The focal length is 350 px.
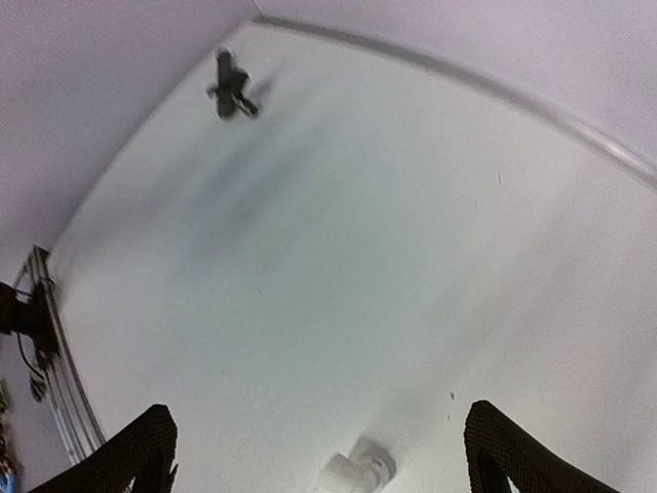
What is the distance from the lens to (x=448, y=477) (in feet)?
0.84

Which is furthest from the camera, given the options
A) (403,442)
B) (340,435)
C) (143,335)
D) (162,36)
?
(162,36)

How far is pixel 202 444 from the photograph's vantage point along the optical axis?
0.35 meters

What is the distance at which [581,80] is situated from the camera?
0.945ft

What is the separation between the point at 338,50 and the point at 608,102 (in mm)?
416

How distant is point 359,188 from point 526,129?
0.21m

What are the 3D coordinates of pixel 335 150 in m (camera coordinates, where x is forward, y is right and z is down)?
(0.441, 0.018, -0.123)

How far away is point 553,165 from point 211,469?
1.676ft

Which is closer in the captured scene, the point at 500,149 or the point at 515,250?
the point at 515,250

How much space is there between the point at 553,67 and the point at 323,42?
0.39 metres

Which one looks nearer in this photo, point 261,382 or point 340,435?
point 340,435

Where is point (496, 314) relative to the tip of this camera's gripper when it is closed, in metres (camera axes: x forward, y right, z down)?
(0.203, 0.160, 0.011)

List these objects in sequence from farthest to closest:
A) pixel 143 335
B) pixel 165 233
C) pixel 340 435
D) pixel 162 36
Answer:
pixel 162 36 → pixel 165 233 → pixel 143 335 → pixel 340 435

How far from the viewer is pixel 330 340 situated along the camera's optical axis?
34.8 cm

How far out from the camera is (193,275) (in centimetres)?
45.0

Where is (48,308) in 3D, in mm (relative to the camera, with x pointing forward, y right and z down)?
(550, -538, 121)

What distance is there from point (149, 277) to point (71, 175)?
1.185ft

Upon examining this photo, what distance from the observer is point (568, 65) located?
0.29 metres

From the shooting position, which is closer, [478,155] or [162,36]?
[478,155]

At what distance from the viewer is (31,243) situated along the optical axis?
61.0 cm

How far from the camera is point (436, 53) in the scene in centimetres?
44.2

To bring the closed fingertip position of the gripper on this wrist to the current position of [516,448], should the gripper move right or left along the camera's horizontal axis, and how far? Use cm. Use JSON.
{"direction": "right", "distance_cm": 4.4}

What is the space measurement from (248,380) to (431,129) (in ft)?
1.18

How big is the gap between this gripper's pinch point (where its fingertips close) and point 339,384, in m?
0.25

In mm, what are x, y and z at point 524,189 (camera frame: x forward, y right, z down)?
(329, 214, -61)

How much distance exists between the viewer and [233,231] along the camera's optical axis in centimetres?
45.2

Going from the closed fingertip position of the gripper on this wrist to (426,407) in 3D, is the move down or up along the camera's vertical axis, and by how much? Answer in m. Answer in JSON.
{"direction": "down", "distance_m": 0.094}
